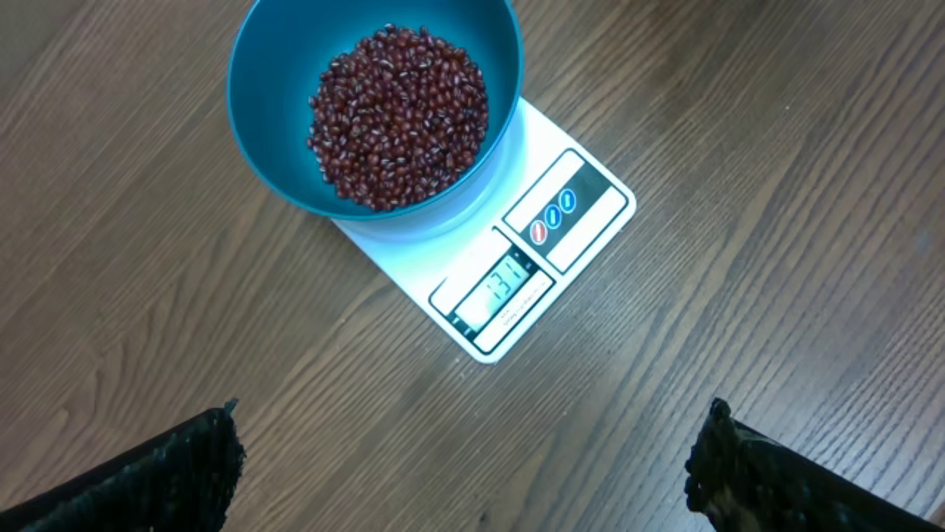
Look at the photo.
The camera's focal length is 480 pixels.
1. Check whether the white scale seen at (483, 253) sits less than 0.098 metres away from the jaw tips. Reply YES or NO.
NO
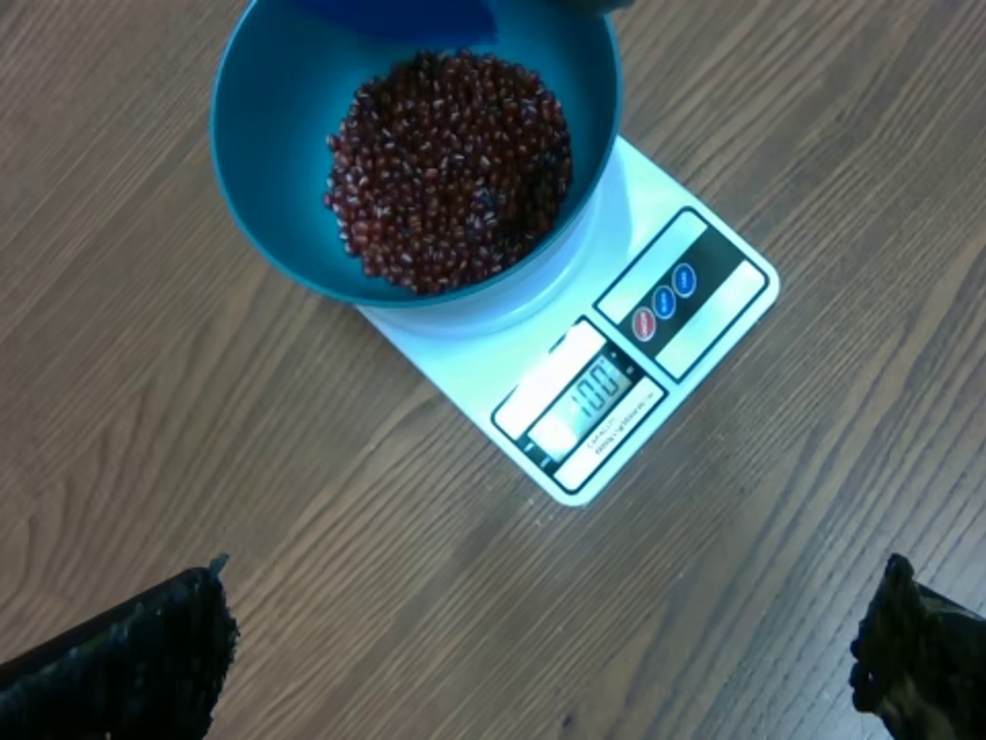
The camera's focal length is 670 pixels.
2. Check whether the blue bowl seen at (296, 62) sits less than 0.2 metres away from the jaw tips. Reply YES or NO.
NO
